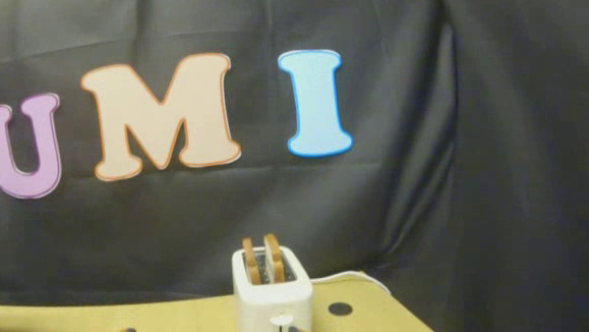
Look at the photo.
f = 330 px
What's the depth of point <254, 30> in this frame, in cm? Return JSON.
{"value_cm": 79.5}
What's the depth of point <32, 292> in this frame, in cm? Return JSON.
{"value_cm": 63.8}
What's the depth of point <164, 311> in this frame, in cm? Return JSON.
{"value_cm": 63.2}
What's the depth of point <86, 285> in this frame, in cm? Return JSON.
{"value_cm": 70.0}
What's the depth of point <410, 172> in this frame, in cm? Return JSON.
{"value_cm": 90.0}
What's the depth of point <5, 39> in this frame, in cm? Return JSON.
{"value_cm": 55.9}
